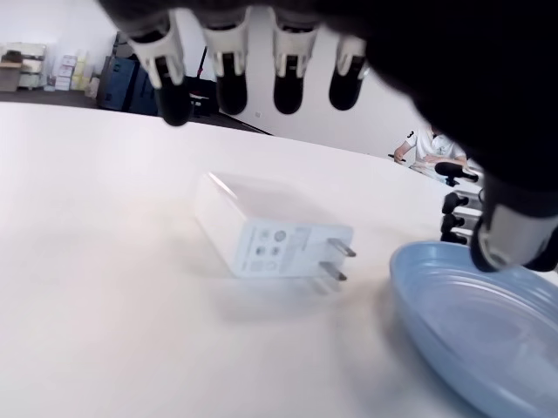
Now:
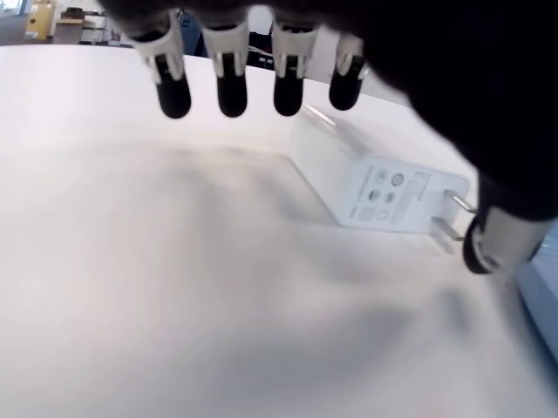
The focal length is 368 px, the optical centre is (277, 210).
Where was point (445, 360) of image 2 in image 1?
[321, 382]
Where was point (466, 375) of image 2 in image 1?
[340, 393]
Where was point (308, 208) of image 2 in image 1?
[208, 264]
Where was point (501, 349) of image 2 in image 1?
[382, 370]
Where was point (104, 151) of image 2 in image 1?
[43, 222]
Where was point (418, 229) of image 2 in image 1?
[306, 274]
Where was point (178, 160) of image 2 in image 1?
[102, 228]
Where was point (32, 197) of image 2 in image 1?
out of view
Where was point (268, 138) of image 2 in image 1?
[180, 199]
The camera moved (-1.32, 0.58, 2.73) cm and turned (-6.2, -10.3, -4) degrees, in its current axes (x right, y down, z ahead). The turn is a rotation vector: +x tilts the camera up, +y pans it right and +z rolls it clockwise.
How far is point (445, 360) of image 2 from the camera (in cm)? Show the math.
Match in image 1: (321, 382)
Lens distortion: too large to triangulate
Depth by eye ≈ 7.6 cm
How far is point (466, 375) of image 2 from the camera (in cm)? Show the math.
Match in image 1: (340, 393)
Lens distortion: too large to triangulate
Depth by eye ≈ 7.2 cm
